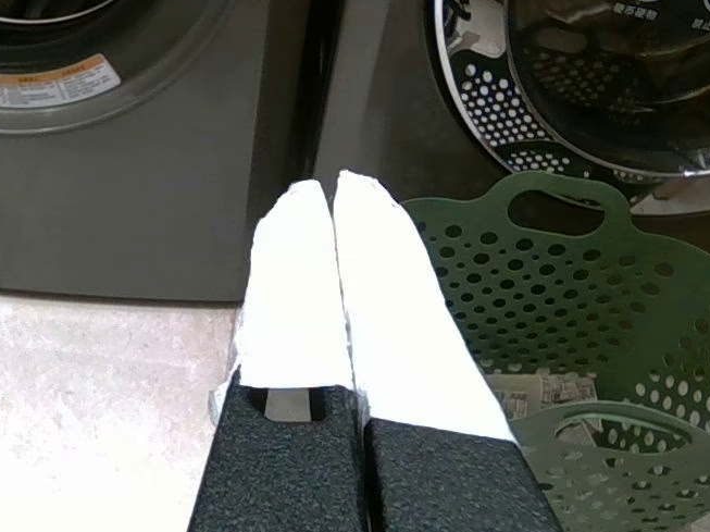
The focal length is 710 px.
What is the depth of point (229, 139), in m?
0.823
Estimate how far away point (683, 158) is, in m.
0.765
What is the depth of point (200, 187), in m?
0.870
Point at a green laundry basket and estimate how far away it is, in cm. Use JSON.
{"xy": [614, 306], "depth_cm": 83.7}
